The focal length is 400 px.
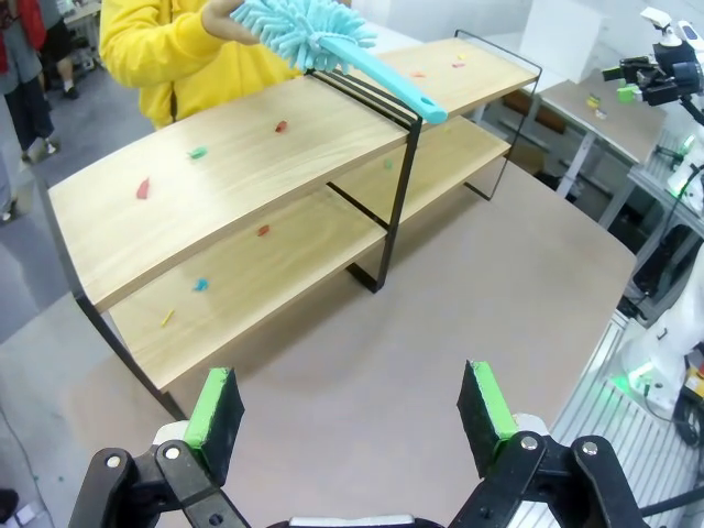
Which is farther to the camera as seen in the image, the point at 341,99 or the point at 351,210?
the point at 351,210

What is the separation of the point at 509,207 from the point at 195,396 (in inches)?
32.16

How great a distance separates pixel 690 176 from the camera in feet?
4.320

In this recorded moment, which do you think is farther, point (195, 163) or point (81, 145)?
point (81, 145)

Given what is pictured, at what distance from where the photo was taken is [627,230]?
7.355ft

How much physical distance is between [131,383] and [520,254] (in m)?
0.819

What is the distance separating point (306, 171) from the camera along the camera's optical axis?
40.0 cm

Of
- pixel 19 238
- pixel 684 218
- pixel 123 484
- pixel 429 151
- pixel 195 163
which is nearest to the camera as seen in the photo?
pixel 123 484

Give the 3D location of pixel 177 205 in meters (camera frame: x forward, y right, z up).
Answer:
(0.346, -0.174, 0.074)

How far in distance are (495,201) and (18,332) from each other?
1.961 meters

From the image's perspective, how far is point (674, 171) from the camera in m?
1.542

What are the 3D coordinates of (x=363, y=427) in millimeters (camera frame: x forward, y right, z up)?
(584, 5, -223)

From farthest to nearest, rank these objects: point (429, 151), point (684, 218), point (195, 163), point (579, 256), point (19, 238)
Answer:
point (19, 238) > point (684, 218) > point (579, 256) > point (429, 151) > point (195, 163)

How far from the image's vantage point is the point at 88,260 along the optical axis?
0.966 ft

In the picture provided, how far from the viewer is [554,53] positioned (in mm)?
1878

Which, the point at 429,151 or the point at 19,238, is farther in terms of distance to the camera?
the point at 19,238

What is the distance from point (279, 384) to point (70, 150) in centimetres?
233.0

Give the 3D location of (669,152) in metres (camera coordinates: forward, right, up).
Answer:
(1.619, 1.691, 0.712)

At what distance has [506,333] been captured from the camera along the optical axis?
71.0 cm

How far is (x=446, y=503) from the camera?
0.521m

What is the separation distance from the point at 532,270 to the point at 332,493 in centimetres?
61.0

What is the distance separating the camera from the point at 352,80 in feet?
1.626

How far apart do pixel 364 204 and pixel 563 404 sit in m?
0.502
